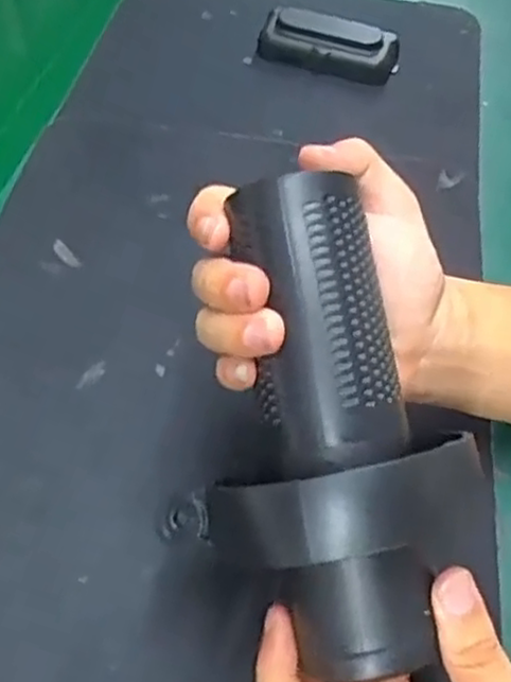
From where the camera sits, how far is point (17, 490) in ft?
1.253

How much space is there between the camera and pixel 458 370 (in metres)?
0.326

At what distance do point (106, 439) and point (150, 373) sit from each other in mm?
41

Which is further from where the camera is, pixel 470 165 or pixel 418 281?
pixel 470 165

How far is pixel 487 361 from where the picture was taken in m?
0.329

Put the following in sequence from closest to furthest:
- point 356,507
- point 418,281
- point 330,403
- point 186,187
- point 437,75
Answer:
point 356,507 → point 330,403 → point 418,281 → point 186,187 → point 437,75

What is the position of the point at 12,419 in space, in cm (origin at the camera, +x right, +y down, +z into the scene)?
(-12.2, 3.7, 40.1)

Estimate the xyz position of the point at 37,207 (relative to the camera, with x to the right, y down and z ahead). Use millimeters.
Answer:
(-133, -84, 465)

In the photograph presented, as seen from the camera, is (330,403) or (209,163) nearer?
(330,403)

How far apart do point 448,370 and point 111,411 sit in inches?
7.00

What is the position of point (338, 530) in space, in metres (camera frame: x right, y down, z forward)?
(0.026, 0.055, 0.233)

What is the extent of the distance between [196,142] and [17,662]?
1.056ft

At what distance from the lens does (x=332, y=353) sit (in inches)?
10.25

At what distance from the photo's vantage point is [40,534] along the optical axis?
37.0 cm

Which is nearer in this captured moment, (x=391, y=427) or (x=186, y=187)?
(x=391, y=427)

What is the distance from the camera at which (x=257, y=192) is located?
0.886 ft

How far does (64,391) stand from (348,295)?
7.90 inches

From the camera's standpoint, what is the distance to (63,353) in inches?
16.55

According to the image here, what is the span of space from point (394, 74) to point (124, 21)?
0.720 feet

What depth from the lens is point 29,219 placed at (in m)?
0.460

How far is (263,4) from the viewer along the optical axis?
59.7 cm

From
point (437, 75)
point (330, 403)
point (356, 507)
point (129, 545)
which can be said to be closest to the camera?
point (356, 507)

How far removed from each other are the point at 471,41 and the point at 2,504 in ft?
1.620
